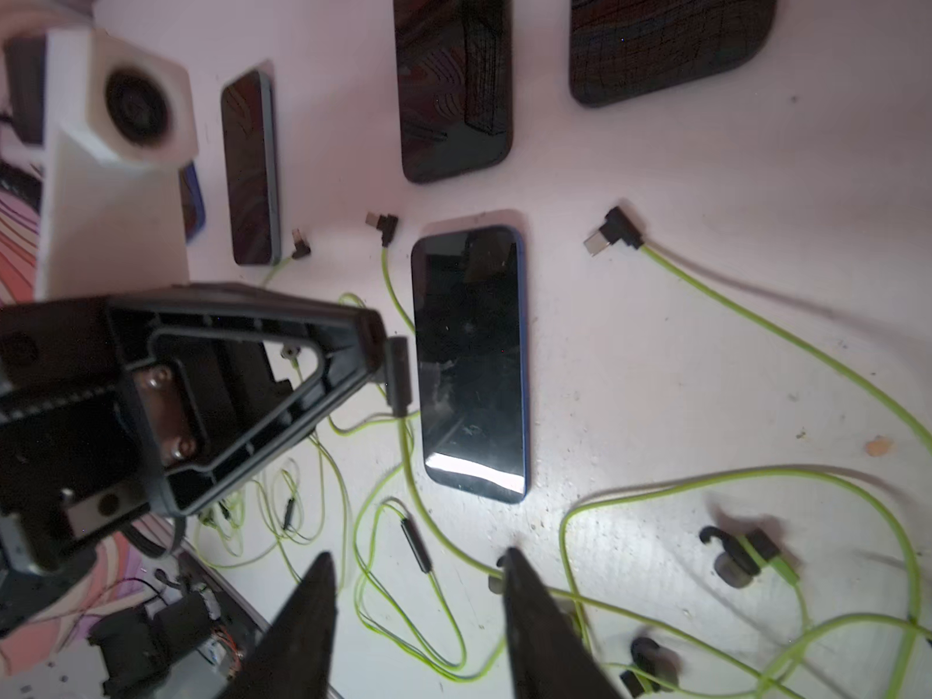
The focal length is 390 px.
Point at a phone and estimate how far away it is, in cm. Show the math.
Location: (466, 268)
Opposite edges: (466, 231), (474, 493)
Apparent size = √((474 - 466)² + (493 - 231)²) = 262 px
Physical size ≈ 14.9 cm
Depth = focal length × physical size / apparent size = 390 × 14.9 / 262 = 22.2 cm
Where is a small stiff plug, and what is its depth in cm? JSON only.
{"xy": [617, 229], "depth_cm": 18.2}
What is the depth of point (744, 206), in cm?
15.7
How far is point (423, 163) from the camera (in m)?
0.240
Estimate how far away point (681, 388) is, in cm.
17.7
